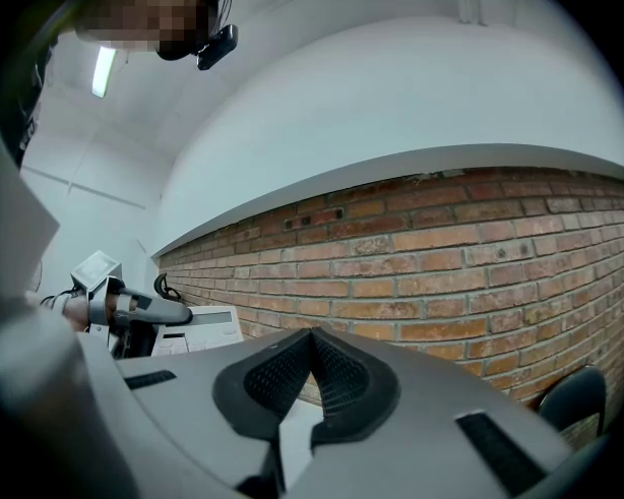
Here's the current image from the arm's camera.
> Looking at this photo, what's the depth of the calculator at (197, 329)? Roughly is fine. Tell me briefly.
Estimated at 7 inches.
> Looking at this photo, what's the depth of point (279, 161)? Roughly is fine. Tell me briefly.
Estimated at 17 inches.
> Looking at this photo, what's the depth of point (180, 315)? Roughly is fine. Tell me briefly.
Estimated at 7 inches.
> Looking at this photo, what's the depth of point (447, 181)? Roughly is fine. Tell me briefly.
Estimated at 13 inches.
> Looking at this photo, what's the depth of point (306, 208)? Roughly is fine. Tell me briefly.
Estimated at 22 inches.
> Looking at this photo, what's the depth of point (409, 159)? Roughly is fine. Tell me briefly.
Estimated at 12 inches.
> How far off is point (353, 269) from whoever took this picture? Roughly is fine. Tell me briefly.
17 inches, roughly.
